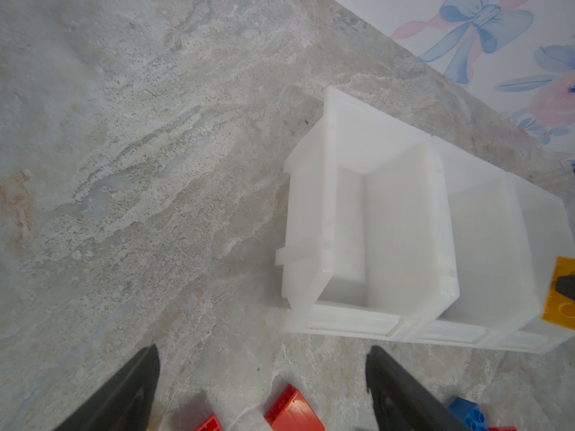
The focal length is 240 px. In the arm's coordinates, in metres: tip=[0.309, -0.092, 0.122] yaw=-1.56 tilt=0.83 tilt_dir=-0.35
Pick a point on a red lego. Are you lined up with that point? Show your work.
Red lego: pixel (290, 415)
Where the gripper would land, going straight down: (209, 330)
Gap right in the picture ~ 0.063 m
Gap up in the picture ~ -0.059 m
Picture right, in the arm's axes = (cos(yaw), sin(yaw)) = (cos(-1.56), sin(-1.56)) = (0.011, -1.000)
Picture up, in the arm's axes = (-sin(yaw), cos(yaw)) = (1.000, 0.011)
Move = gap right * picture right + gap up * picture up = 0.063 * (0.011, -1.000) + (-0.059) * (1.000, 0.011) = (-0.058, -0.064) m
New position = tip + move = (0.309, -0.092) + (-0.058, -0.064) = (0.251, -0.156) m
Distance to move = sqrt((-0.058)**2 + (-0.064)**2) = 0.086 m
Lined up (within 0.02 m)? 0.086 >= 0.02, so no
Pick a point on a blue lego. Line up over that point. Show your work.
Blue lego: pixel (465, 409)
Where the gripper would land, going straight down: (209, 330)
Gap right in the picture ~ 0.272 m
Gap up in the picture ~ -0.083 m
Picture right, in the arm's axes = (cos(yaw), sin(yaw)) = (cos(-1.56), sin(-1.56)) = (0.011, -1.000)
Picture up, in the arm's axes = (-sin(yaw), cos(yaw)) = (1.000, 0.011)
Move = gap right * picture right + gap up * picture up = 0.272 * (0.011, -1.000) + (-0.083) * (1.000, 0.011) = (-0.080, -0.273) m
New position = tip + move = (0.309, -0.092) + (-0.080, -0.273) = (0.229, -0.365) m
Distance to move = sqrt((-0.080)**2 + (-0.273)**2) = 0.284 m
Already lined up (within 0.02 m)? 0.284 >= 0.02, so no
